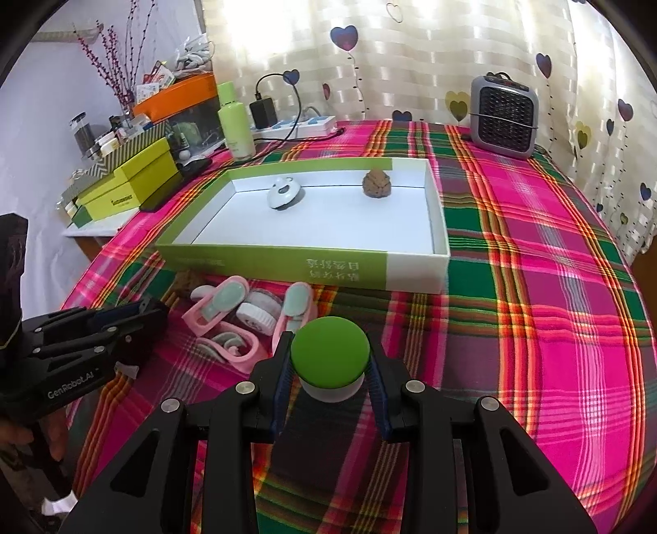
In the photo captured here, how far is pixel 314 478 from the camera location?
95mm

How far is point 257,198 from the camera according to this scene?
284mm

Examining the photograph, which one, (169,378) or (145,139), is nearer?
(169,378)

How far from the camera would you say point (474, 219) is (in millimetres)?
203

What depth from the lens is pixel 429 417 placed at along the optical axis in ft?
0.20

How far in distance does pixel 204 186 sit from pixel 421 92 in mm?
486

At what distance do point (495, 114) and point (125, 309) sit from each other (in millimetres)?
511

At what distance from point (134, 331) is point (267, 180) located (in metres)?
0.22

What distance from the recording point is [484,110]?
0.886ft

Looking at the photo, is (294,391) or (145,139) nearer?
(294,391)

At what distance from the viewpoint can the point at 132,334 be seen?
0.13m

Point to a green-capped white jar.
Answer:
[329,357]

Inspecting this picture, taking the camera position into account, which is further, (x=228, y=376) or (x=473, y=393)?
(x=228, y=376)

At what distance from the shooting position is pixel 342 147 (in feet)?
1.20

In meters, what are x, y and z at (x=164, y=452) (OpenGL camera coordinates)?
(-0.043, -0.047, -0.044)

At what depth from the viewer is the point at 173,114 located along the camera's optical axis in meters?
0.45

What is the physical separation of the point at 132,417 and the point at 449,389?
0.21m

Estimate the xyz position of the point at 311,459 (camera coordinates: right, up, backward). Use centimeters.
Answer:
(-0.8, -9.2, -10.3)
